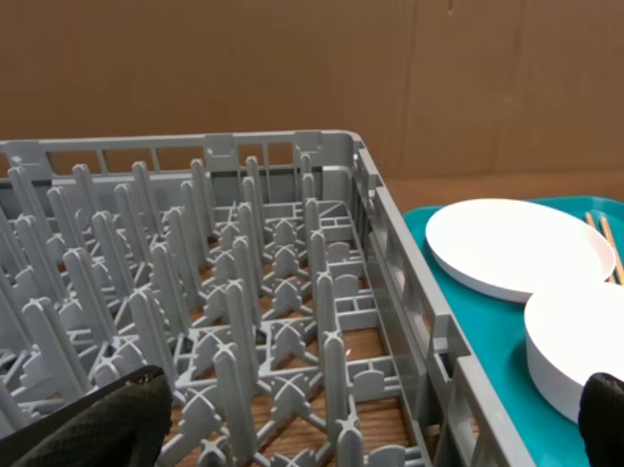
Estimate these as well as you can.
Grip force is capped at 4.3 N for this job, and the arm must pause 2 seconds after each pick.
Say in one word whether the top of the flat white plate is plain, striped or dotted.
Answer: plain
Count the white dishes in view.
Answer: two
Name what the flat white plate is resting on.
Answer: a teal tray
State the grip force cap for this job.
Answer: 4.3 N
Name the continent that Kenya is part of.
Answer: Africa
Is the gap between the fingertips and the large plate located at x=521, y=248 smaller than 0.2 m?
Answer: no
